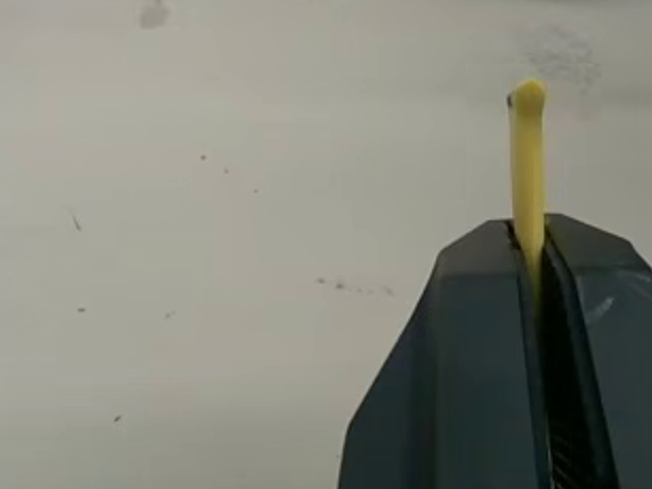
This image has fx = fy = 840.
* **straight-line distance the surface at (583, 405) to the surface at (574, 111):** 20.1 cm
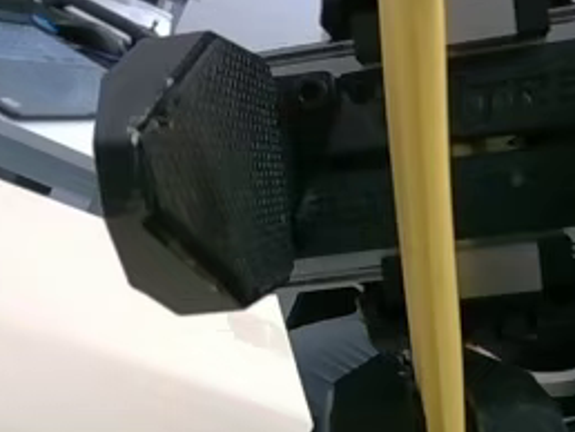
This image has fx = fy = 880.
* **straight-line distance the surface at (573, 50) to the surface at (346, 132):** 3.7 cm
